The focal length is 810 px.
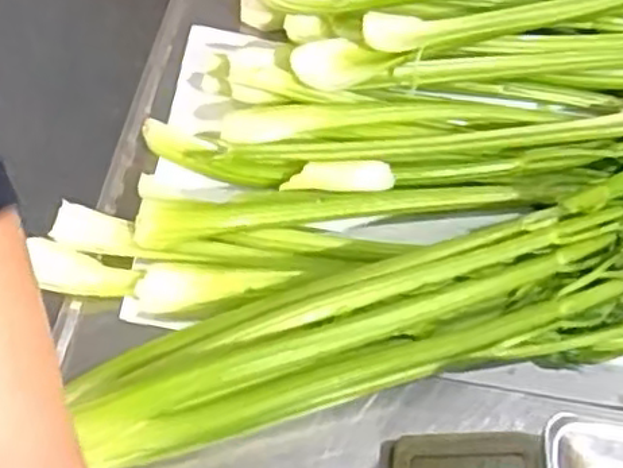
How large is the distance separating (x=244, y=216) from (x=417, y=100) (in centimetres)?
19.9

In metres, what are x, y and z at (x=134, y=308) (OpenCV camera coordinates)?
(-0.133, 0.055, 0.599)

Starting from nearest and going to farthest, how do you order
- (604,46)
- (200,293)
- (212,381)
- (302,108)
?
(212,381) → (200,293) → (302,108) → (604,46)

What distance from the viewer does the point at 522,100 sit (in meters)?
0.732

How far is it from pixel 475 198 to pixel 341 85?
0.141m

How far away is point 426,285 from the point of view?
580mm

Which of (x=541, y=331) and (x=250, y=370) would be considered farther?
(x=541, y=331)

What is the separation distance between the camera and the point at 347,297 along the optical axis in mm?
568

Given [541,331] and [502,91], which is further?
[502,91]

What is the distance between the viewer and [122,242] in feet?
1.996

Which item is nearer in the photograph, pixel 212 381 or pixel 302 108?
pixel 212 381

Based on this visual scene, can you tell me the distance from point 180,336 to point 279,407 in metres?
0.084

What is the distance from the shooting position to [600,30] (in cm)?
74.1

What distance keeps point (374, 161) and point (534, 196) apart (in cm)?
13.0

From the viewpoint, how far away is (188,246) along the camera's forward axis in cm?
62.1

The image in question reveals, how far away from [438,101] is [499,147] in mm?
66

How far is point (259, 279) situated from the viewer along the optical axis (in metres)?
0.588

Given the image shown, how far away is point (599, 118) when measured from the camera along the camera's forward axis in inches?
27.87

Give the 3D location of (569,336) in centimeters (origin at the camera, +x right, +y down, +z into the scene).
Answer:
(18.1, 7.0, 61.1)

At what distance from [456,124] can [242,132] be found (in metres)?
0.182

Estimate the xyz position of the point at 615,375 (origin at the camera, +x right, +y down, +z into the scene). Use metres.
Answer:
(0.218, 0.100, 0.632)

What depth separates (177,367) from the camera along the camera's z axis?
53.4 centimetres

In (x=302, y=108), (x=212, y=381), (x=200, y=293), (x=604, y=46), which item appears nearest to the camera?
(x=212, y=381)
